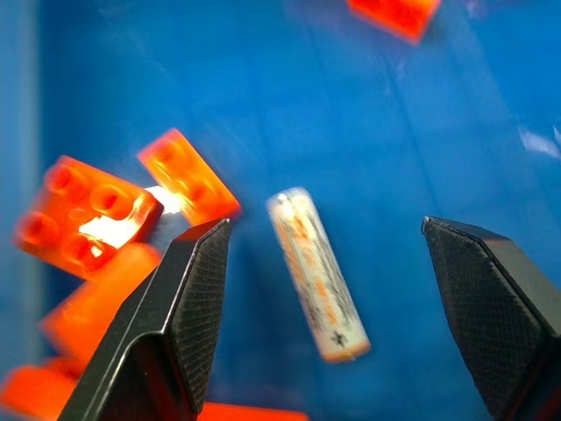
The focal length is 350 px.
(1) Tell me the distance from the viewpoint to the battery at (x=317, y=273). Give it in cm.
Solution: 10.7 centimeters.
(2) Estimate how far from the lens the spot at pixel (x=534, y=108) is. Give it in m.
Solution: 0.144 meters.
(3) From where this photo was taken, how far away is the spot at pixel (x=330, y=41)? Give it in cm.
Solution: 14.7 centimeters.
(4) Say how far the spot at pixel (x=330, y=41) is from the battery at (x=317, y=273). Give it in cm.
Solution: 10.0 centimeters.
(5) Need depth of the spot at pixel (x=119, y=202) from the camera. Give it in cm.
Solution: 10.5 centimeters.
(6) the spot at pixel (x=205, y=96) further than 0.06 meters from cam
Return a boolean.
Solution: True
